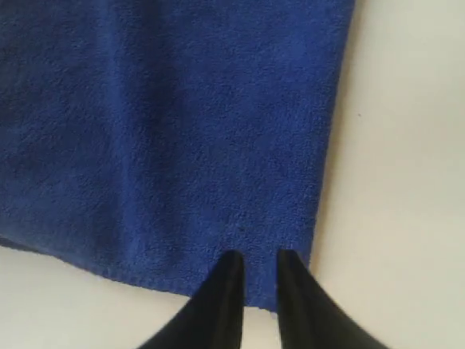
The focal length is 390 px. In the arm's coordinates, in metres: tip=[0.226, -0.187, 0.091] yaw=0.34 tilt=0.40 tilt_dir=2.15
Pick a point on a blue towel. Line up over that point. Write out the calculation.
Blue towel: pixel (165, 123)
Spot straight below the gripper: (271, 244)
Error right in the picture ≈ -0.052 m
Error up in the picture ≈ 0.060 m
Picture right, in the arm's axes = (cos(yaw), sin(yaw)) = (cos(0.34), sin(0.34)) = (0.943, 0.333)
Picture up, in the arm's axes = (-sin(yaw), cos(yaw)) = (-0.333, 0.943)
Move = error right × picture right + error up × picture up = -0.052 × (0.943, 0.333) + 0.060 × (-0.333, 0.943) = (-0.069, 0.039) m
New position = tip + move = (0.226, -0.187) + (-0.069, 0.039) = (0.157, -0.148) m
Distance to move = √((-0.069)² + 0.039²) = 0.079 m
Already lined up (within 0.02 m)? 0.079 ≥ 0.02, so no
